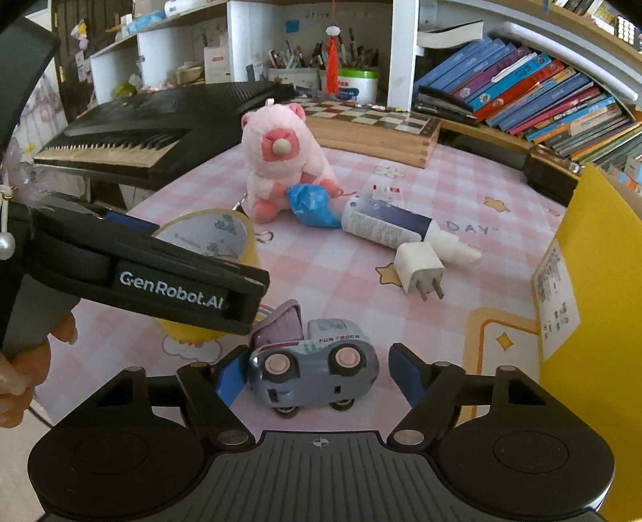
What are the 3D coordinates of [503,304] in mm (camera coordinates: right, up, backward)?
(137, -20, -198)

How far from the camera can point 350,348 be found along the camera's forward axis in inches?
4.41

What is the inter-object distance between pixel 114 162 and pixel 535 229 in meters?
0.629

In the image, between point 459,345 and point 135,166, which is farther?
point 135,166

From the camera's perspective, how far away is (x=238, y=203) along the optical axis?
28.2 cm

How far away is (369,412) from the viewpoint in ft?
0.474

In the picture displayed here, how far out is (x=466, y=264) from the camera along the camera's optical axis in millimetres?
212

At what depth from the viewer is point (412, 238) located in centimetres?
21.5

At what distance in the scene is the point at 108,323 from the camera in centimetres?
17.8

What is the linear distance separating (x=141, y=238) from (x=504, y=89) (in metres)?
0.605

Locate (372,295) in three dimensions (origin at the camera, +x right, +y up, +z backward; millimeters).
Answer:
(34, -12, -204)

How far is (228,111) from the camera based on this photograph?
438mm

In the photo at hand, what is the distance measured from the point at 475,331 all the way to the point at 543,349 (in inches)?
2.14

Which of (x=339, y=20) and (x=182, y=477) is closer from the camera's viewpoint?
(x=182, y=477)

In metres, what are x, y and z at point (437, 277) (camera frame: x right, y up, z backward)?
(0.078, 0.001, -0.194)

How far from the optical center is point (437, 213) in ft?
0.936

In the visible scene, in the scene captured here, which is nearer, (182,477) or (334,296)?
(182,477)

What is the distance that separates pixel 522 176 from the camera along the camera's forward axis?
392 millimetres

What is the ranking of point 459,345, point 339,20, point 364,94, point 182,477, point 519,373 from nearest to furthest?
point 182,477, point 519,373, point 459,345, point 364,94, point 339,20

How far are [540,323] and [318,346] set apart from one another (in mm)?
175

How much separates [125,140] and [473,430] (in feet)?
2.196

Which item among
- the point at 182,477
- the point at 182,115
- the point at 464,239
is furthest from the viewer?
the point at 182,115

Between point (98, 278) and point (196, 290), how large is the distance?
3.1 cm
